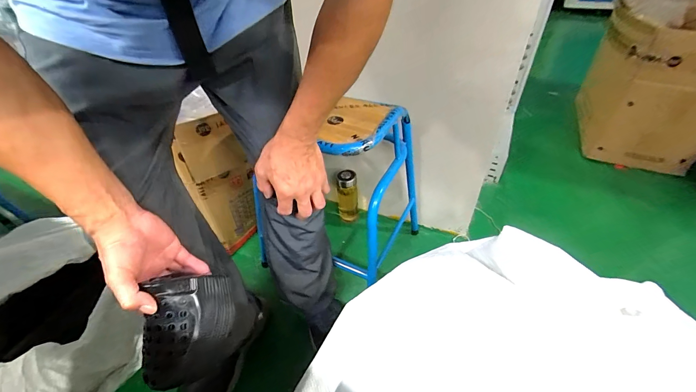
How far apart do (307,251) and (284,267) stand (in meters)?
0.081

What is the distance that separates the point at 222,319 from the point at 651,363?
1.822 feet

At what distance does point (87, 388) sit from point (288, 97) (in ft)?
2.446

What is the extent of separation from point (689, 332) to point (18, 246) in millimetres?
1298

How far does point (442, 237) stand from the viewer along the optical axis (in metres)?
1.025

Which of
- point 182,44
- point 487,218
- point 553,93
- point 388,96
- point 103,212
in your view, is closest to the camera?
point 103,212

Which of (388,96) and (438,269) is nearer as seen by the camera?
(438,269)

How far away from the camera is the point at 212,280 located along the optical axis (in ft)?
1.405

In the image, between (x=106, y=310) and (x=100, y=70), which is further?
(x=106, y=310)

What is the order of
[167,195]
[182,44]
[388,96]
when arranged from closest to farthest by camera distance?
[182,44] < [167,195] < [388,96]

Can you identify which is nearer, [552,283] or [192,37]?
[192,37]

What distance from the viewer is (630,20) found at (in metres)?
1.410

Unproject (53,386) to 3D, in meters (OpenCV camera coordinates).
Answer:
(-0.575, 0.372, 0.584)

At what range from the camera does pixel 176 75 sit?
43.8 centimetres

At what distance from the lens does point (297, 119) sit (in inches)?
15.77

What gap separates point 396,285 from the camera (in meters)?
0.505

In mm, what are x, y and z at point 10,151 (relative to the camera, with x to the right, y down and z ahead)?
(-325, -43, 288)

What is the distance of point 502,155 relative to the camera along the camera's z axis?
114.4 cm

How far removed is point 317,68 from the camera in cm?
37.1

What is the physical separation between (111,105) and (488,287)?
1.929ft

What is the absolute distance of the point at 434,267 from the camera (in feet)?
1.590

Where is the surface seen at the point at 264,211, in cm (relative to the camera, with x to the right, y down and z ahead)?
(-17.1, 3.2, 61.4)

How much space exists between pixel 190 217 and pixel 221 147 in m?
0.320
